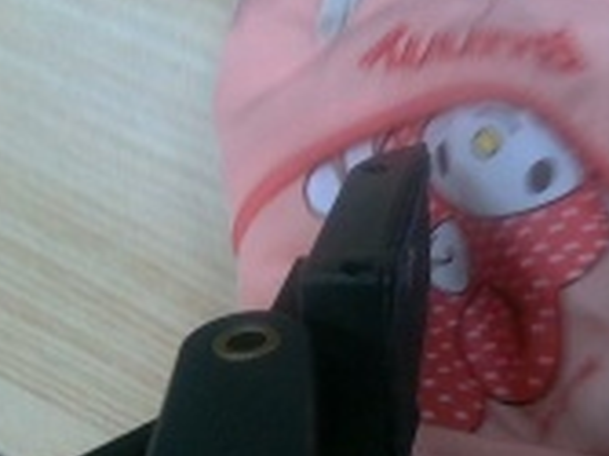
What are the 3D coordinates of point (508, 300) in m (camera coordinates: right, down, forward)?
(0.024, 0.009, 0.090)

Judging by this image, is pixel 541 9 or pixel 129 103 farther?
pixel 129 103

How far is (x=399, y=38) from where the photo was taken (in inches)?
4.80

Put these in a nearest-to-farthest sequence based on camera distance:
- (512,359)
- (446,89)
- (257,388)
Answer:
(257,388) < (512,359) < (446,89)

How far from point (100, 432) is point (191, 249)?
3.5 cm

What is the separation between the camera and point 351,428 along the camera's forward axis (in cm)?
7.7

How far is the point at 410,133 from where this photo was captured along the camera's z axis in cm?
11.1

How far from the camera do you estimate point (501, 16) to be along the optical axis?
119 mm

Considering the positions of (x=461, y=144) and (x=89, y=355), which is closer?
(x=461, y=144)

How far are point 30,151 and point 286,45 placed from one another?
6.2 cm

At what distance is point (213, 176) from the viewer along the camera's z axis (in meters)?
0.163

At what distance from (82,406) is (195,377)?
0.090 m

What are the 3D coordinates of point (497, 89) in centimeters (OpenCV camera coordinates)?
(2.8, -2.0, 11.2)

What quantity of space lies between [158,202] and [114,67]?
0.105ft

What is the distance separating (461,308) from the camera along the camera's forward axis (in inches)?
3.59

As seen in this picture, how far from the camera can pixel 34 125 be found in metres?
0.170

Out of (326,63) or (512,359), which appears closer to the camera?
(512,359)

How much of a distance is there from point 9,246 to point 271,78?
0.205ft

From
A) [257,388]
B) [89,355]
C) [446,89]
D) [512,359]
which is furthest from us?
[89,355]

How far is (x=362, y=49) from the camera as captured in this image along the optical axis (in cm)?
12.5

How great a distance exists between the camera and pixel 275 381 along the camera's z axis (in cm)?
6.6

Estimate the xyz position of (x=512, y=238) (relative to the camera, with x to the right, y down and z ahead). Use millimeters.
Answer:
(24, 1, 90)

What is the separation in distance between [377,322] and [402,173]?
0.076 ft
